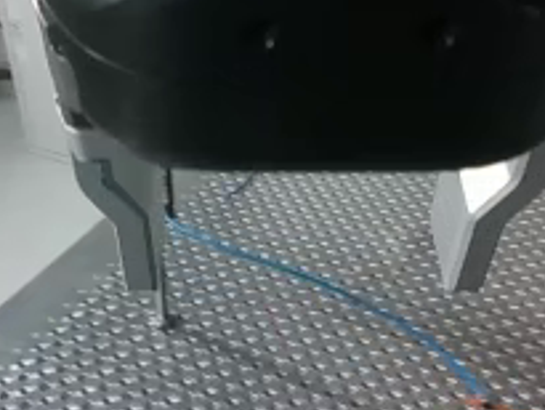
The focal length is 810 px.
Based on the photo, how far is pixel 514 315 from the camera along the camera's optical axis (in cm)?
65.2

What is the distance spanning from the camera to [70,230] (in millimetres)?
1900

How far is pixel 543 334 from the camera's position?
0.635m

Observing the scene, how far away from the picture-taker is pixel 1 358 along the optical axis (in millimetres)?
613

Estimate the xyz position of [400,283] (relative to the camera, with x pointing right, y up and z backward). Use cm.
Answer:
(10.8, -6.6, -68.6)

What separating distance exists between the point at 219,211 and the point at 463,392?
0.295 metres

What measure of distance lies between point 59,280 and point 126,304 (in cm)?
6.8

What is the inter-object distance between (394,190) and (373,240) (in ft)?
0.286

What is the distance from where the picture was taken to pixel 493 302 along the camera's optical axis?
66.6 centimetres

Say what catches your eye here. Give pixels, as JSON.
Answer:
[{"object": "cable", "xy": [333, 288]}]

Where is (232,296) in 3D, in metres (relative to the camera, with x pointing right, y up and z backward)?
(-0.033, -0.077, -0.671)

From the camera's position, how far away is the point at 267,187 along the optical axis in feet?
2.648

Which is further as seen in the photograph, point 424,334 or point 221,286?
point 221,286

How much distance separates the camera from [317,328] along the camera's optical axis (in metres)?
0.641

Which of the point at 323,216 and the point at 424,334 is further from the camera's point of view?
the point at 323,216

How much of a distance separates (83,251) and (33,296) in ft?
0.227

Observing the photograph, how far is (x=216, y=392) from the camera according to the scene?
585 mm

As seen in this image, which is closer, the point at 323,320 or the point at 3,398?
the point at 3,398
